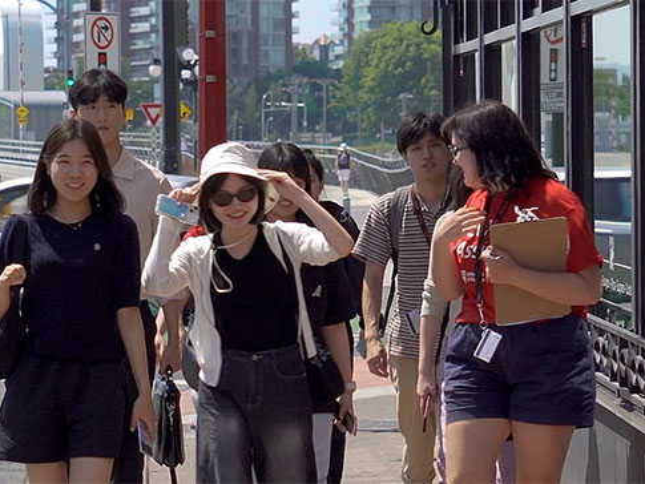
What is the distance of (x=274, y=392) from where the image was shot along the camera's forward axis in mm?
5452

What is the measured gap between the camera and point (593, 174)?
8.24 meters

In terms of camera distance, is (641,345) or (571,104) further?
(571,104)

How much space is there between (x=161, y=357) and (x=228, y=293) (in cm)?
101

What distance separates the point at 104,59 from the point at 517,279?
63.4ft

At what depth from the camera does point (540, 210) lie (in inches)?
218

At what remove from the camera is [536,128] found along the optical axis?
9.54 meters

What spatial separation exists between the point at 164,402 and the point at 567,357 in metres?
1.49

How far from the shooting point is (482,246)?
5619mm

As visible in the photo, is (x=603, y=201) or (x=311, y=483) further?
(x=603, y=201)

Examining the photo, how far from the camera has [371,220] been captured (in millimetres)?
7370

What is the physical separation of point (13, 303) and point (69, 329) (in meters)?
0.21

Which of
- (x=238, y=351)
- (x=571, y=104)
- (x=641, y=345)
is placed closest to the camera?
(x=238, y=351)

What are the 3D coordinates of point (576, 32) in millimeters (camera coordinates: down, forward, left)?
(-1027, 8201, -1245)

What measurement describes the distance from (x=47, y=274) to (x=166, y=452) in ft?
2.75

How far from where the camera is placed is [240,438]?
5.45 metres

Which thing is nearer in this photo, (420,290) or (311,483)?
(311,483)

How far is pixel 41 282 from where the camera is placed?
563 centimetres

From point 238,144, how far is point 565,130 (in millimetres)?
3082

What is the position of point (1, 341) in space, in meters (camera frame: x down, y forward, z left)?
(0.33, 5.59, 1.08)

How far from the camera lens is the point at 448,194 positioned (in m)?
6.85

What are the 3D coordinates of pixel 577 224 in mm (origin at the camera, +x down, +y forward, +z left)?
(-60, 5572, -851)

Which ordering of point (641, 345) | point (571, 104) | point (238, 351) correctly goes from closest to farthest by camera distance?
point (238, 351)
point (641, 345)
point (571, 104)
